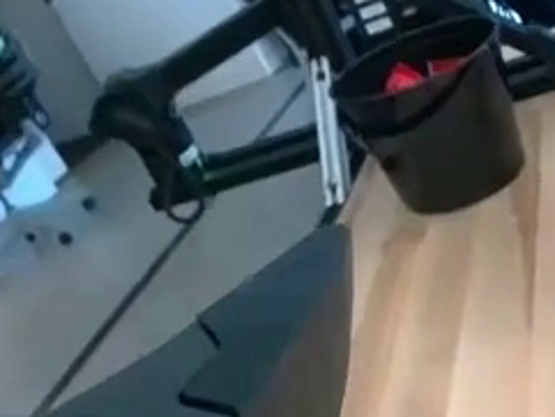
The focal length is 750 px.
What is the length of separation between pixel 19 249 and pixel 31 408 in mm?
1777

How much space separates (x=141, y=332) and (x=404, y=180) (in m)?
2.292

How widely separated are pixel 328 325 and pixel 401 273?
1.527ft

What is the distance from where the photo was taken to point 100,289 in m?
3.276

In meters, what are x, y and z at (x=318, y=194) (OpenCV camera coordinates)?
(0.045, -0.015, 0.784)

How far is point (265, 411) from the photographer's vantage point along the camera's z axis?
0.228 ft

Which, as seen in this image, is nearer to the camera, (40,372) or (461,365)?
(461,365)

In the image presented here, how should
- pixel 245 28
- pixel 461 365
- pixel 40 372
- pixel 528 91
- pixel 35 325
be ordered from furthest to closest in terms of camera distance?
pixel 35 325 → pixel 40 372 → pixel 245 28 → pixel 528 91 → pixel 461 365

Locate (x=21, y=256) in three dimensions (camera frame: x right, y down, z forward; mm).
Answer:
(-1267, 232, 4200)

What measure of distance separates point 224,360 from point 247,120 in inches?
168.58

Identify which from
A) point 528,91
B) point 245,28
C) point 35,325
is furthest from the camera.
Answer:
point 35,325

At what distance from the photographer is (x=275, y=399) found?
7.2 cm

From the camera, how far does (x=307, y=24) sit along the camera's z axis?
742mm

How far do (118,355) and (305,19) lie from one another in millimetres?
2138

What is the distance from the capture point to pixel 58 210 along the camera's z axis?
439.5 centimetres

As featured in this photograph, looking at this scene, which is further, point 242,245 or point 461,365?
point 242,245

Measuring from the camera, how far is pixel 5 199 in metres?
4.318

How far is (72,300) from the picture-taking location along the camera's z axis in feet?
10.906

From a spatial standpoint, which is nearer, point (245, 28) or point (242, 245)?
point (245, 28)

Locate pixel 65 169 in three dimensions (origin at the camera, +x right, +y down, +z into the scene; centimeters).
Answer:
(-125.2, -25.3, 491.6)

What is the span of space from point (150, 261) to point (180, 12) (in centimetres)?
179.4

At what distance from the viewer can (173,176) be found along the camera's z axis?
0.891m

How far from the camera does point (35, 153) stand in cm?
441.4
